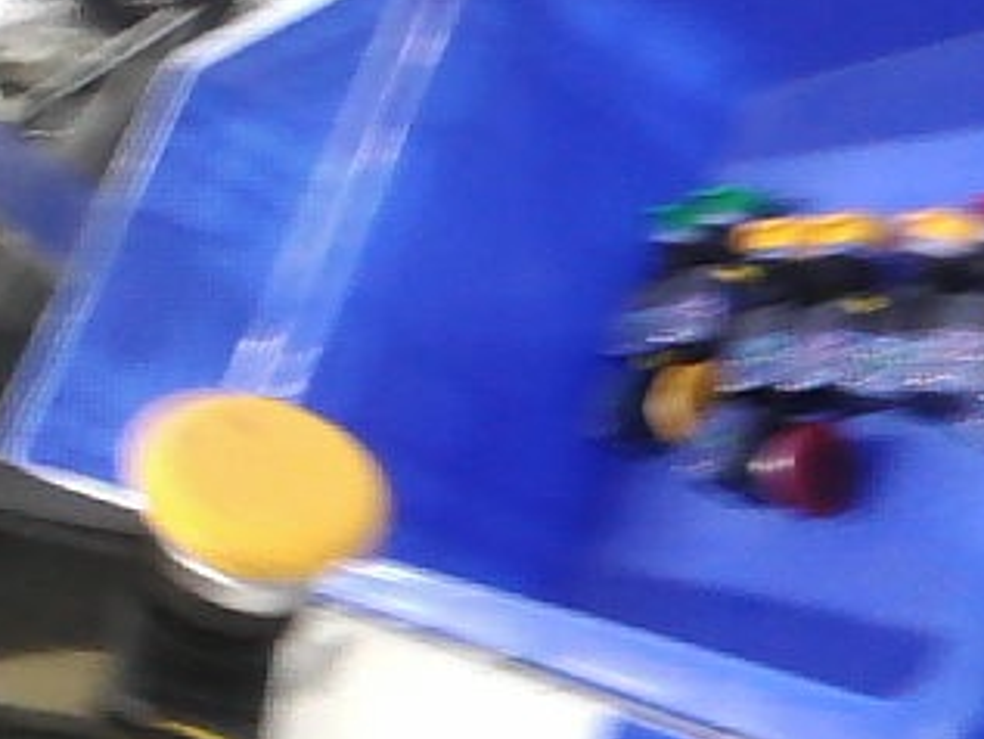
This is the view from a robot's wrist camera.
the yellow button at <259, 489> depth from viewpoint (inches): 9
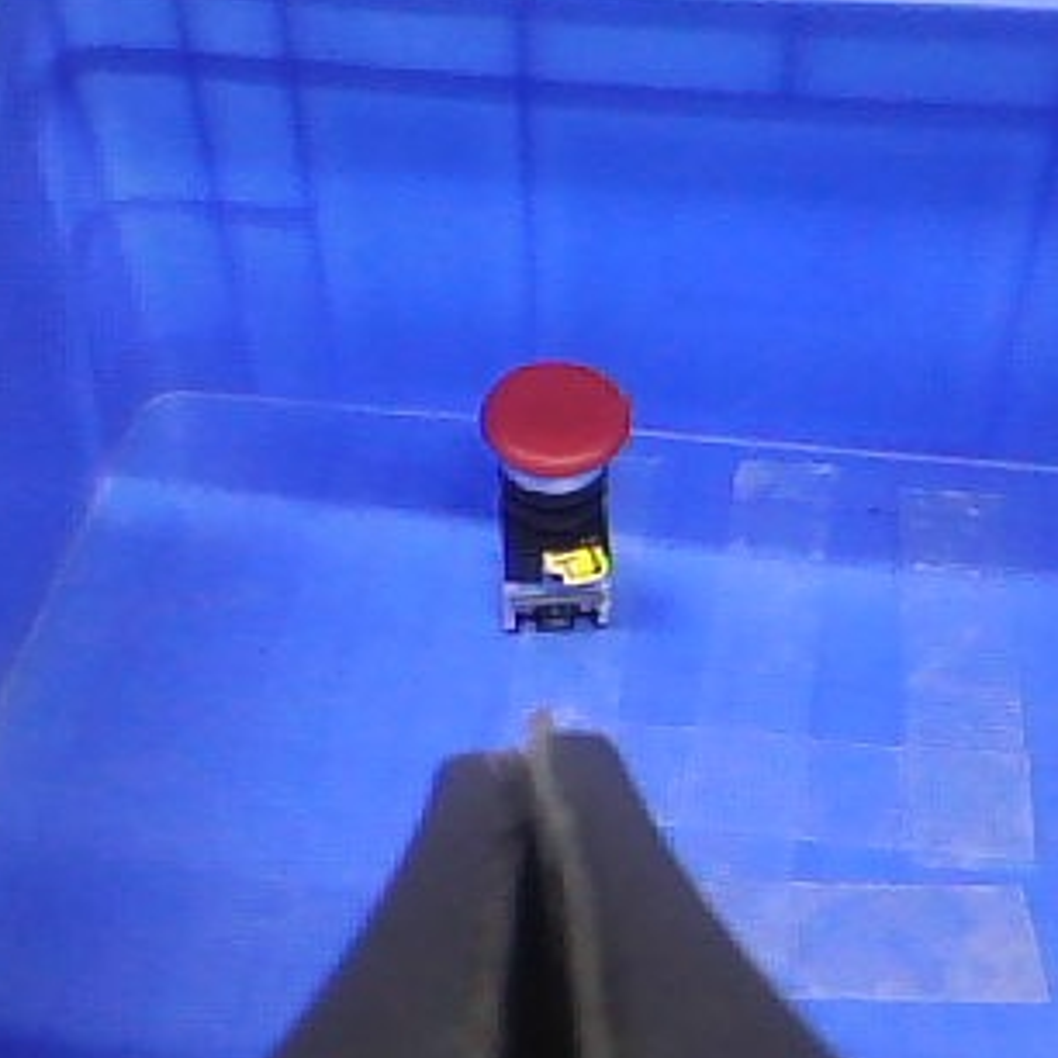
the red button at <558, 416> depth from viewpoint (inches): 17
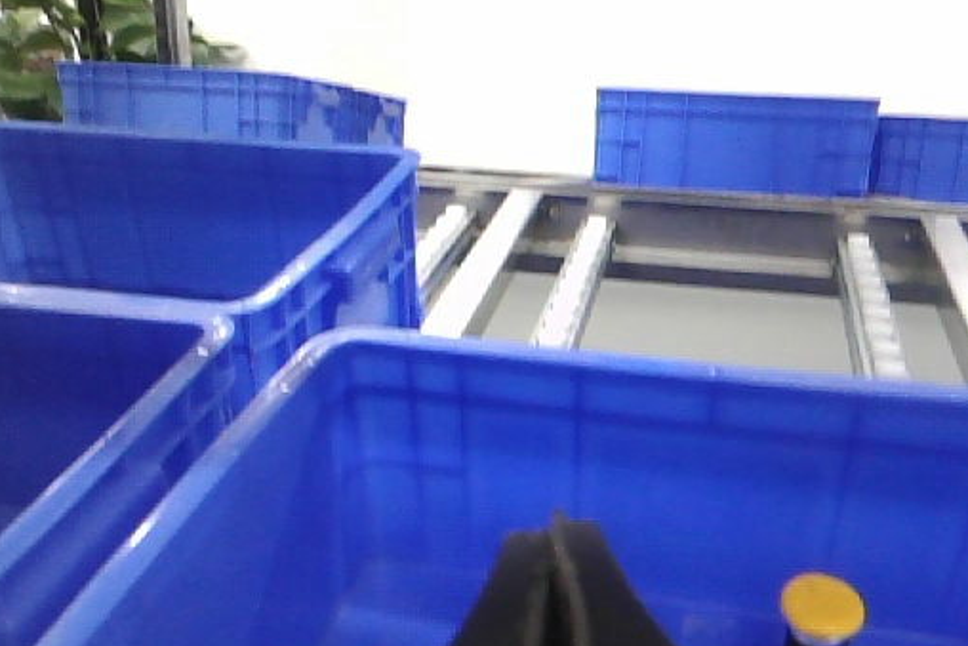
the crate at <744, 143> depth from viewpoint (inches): 57
